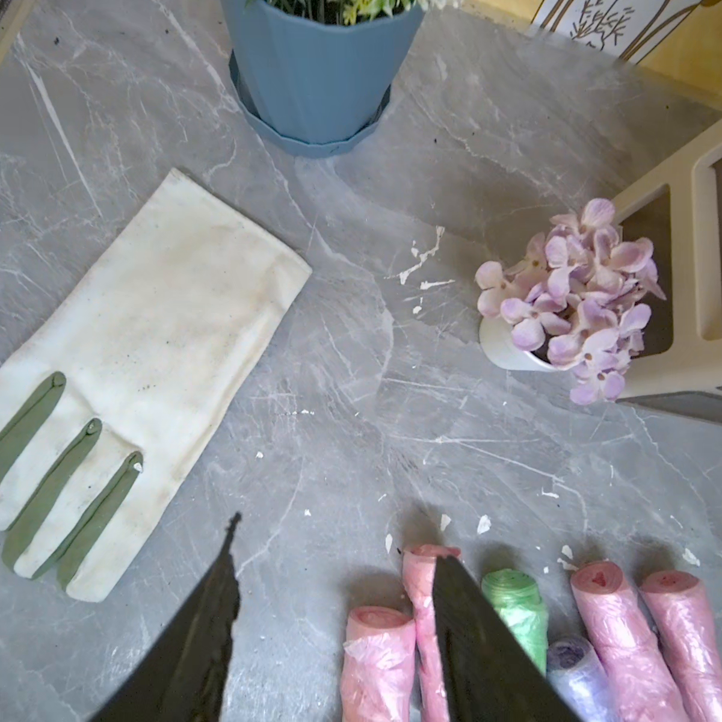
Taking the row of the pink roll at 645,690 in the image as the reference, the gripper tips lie above it.
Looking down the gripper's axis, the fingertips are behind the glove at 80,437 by 5.7 inches.
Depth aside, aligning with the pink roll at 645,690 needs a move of 7.8 inches to the right and 8.1 inches down.
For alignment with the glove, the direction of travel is left.
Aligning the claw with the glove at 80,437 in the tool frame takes 6.3 inches to the left and 3.0 inches down.
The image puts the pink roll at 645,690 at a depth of 10.0 inches.
